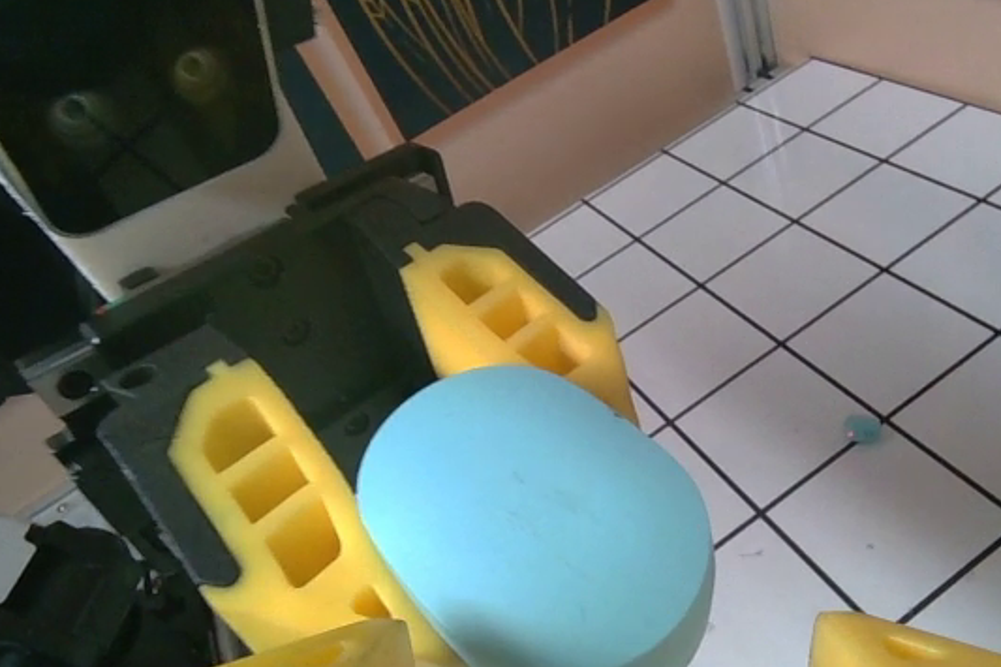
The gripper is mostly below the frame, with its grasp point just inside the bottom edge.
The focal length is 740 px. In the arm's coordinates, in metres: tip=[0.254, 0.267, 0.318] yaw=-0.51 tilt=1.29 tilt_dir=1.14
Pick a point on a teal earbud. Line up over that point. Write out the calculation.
Teal earbud: at (859, 427)
Going straight down, the gripper lands at: (611, 655)
Error right in the image ~ 0.081 m
Error up in the image ~ 0.270 m
Image right, in the arm's axes = (cos(yaw), sin(yaw)) = (cos(-0.51), sin(-0.51)) = (0.873, -0.488)
Image up, in the arm's axes = (-sin(yaw), cos(yaw)) = (0.488, 0.873)
Move = error right * image right + error up * image up = 0.081 * (0.873, -0.488) + 0.270 * (0.488, 0.873) = (0.202, 0.196) m
Goal = tip + move = (0.254, 0.267) + (0.202, 0.196) = (0.456, 0.463) m
Distance to move = sqrt(0.202**2 + 0.196**2) = 0.281 m
Lined up to begin with (within 0.02 m)? 0.281 >= 0.02, so no
